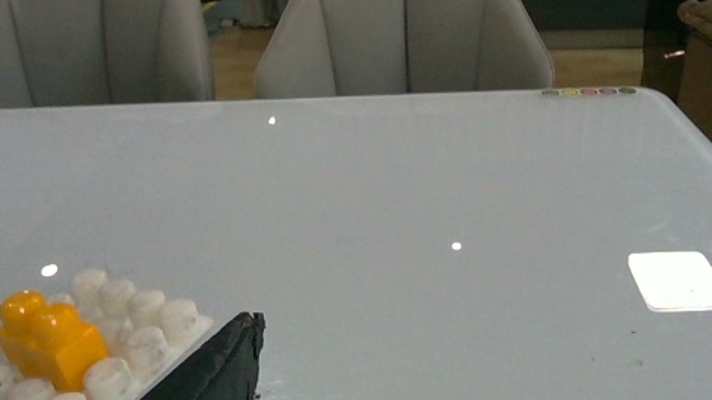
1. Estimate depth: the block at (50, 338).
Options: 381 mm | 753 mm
381 mm
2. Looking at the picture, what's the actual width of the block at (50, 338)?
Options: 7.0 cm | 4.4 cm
7.0 cm
